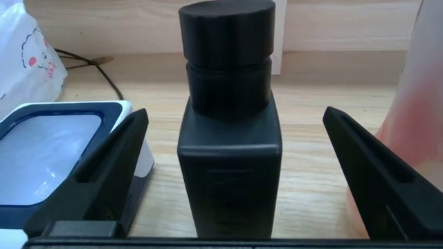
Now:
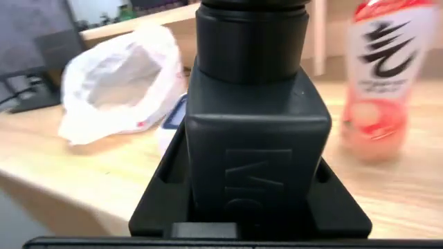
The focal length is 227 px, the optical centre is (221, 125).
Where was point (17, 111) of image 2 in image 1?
out of view
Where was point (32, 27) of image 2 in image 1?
out of view
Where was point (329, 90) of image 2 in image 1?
[296, 100]
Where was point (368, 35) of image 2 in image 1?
out of view
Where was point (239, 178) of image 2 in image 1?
on the gripper
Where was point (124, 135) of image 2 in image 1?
out of view
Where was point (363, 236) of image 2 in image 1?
on the gripper
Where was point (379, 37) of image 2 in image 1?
out of view
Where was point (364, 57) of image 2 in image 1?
out of view
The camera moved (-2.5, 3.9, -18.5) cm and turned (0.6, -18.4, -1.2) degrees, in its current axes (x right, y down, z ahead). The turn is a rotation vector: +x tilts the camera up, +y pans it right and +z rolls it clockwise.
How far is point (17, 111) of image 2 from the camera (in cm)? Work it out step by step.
In image 1: out of view, so can't triangulate
Depth ≈ 82.2 cm
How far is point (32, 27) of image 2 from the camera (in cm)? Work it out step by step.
In image 1: out of view, so can't triangulate
Depth ≈ 71.3 cm
